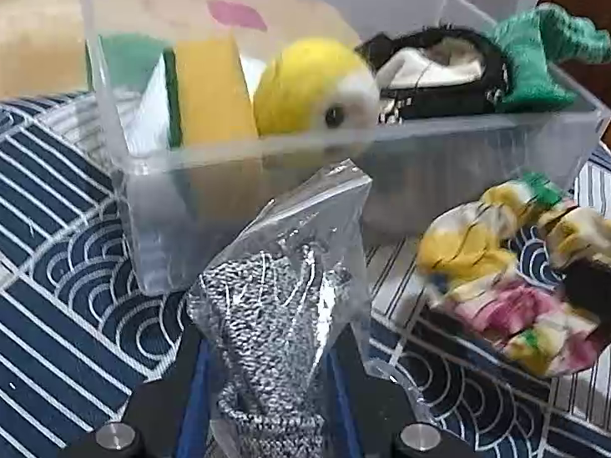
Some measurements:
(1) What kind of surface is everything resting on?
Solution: Navy and white patterned fabric
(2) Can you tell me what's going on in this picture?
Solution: A gripper is at a clear plastic bag holding a speckled gray knitted item, in front of a clear bin of soft items and beside a colorful scrunchie on patterned fabric.
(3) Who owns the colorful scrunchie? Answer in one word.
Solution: Unknown
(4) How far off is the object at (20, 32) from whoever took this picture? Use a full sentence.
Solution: The camera's distance to the object at (20, 32) comes out to 50.6 centimeters.
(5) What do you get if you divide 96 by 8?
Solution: Dividing 96 by 8 gives 12.
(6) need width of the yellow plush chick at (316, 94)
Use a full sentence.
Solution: Width-wise, the yellow plush chick at (316, 94) comes in at 4.3 centimeters.
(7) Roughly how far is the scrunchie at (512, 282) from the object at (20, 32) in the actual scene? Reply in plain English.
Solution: Straight-line distance, the scrunchie at (512, 282) to the object at (20, 32): 54.9 centimeters.
